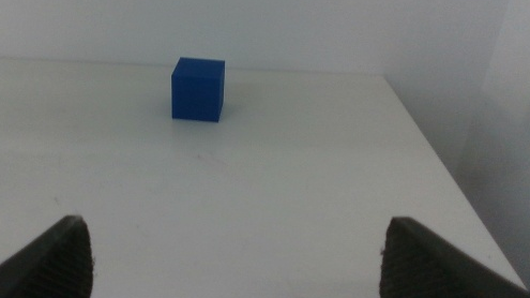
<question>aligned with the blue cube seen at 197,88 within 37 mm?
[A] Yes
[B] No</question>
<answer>[B]</answer>
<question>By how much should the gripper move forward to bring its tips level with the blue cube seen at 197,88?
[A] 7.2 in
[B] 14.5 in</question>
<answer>[B]</answer>
